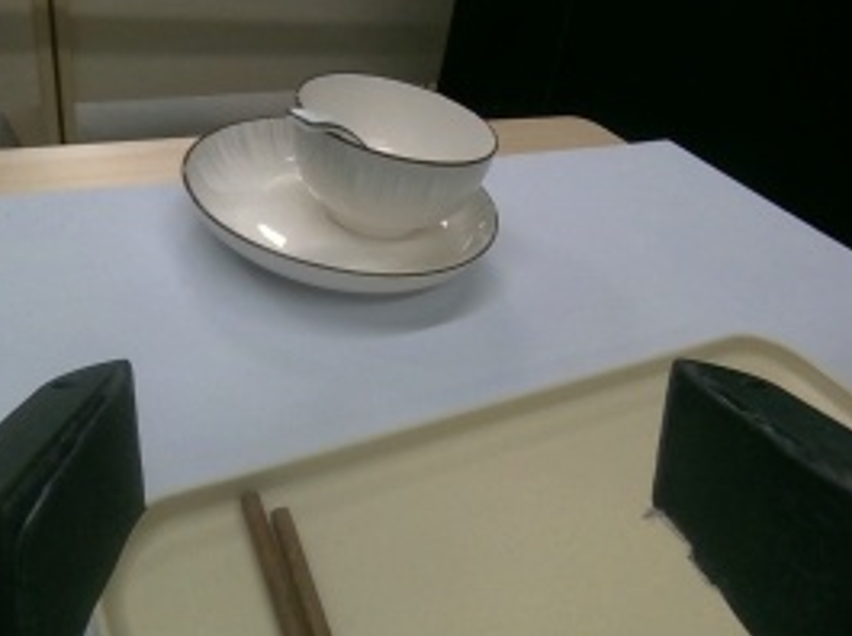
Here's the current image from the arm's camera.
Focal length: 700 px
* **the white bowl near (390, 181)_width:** 10.1 cm.
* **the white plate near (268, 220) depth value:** 40.4 cm.
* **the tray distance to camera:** 24.2 cm.
